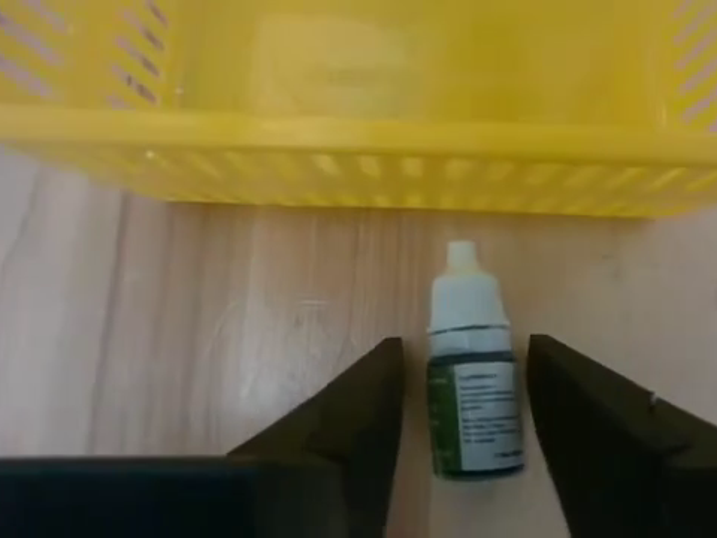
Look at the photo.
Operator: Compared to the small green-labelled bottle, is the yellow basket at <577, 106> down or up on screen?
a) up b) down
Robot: a
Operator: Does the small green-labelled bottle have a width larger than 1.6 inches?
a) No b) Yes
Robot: a
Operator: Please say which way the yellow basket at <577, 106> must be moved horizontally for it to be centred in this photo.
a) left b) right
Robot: a
